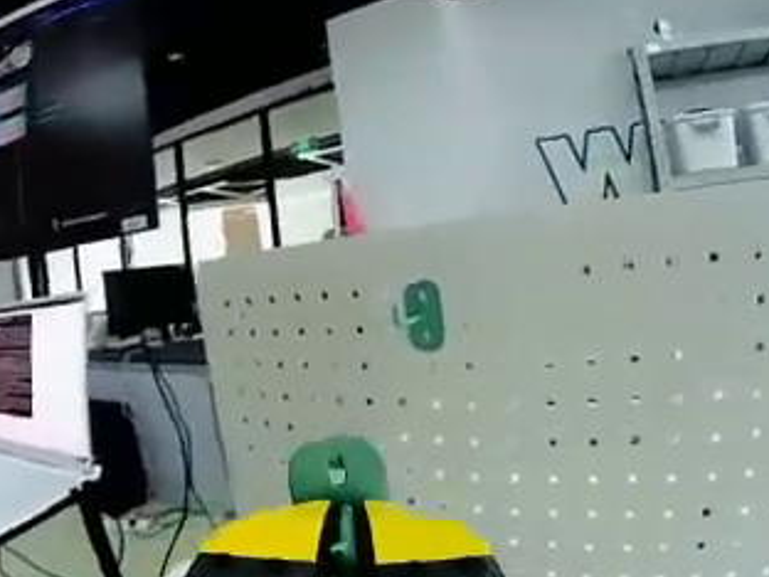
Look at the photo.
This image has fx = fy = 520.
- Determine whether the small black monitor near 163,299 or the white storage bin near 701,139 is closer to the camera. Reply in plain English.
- In the depth comparison of the small black monitor near 163,299 and the white storage bin near 701,139, the closer one is the white storage bin.
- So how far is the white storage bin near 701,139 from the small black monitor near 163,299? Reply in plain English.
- The straight-line distance between the white storage bin near 701,139 and the small black monitor near 163,299 is 2791 mm.
